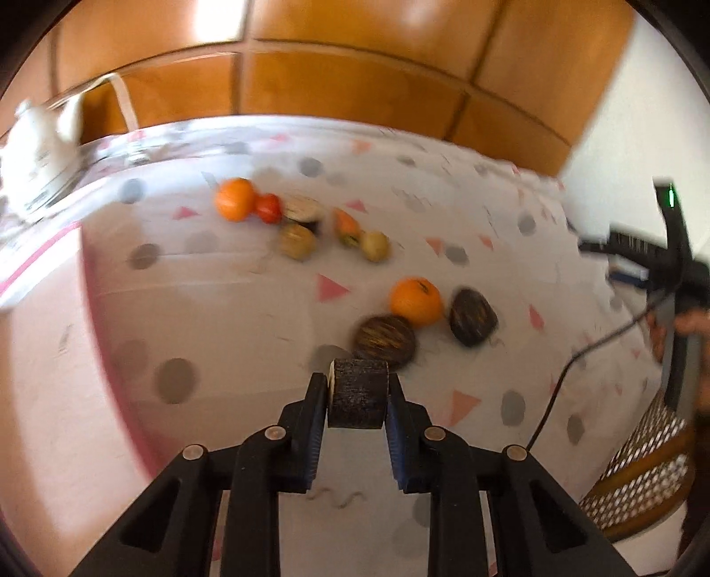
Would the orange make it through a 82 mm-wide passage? Yes
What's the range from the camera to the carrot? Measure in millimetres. 247 mm
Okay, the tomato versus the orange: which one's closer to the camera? The orange
